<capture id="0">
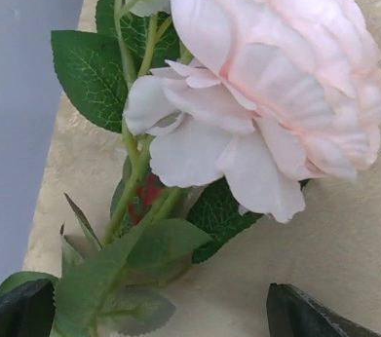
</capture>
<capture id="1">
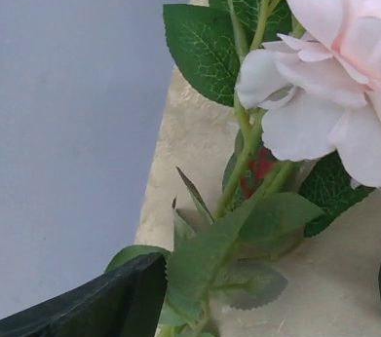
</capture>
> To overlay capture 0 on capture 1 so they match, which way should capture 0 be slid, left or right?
right
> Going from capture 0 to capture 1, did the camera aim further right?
no
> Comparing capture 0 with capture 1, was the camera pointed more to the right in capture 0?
yes
